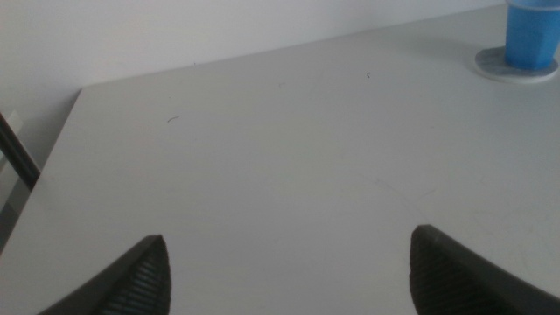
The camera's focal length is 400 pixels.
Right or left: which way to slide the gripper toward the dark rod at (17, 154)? left
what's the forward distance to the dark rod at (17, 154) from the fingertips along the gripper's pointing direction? 11.2 inches
